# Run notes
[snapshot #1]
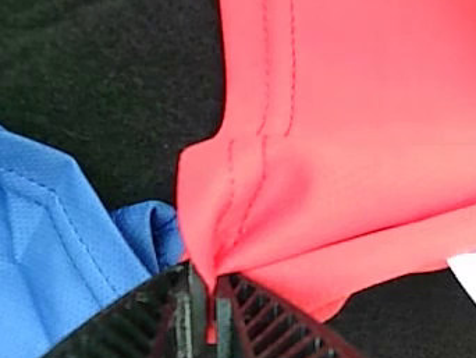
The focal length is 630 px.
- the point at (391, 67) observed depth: 0.149 meters
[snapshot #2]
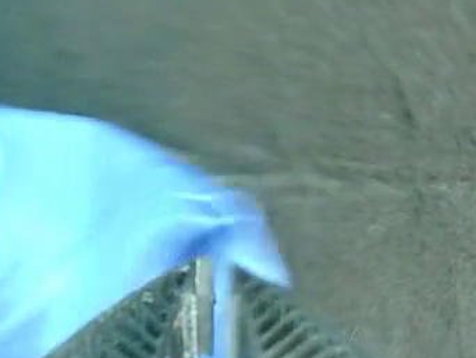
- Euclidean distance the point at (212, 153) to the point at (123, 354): 0.060 meters
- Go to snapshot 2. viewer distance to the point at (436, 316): 0.152 meters
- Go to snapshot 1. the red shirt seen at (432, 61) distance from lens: 0.149 meters
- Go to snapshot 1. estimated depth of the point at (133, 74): 0.156 meters
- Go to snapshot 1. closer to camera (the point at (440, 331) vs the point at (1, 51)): the point at (1, 51)
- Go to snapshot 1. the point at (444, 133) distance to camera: 0.154 meters
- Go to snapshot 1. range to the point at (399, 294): 0.177 meters
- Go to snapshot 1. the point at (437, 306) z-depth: 0.179 meters
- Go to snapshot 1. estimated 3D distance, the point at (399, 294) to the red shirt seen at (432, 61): 0.066 meters
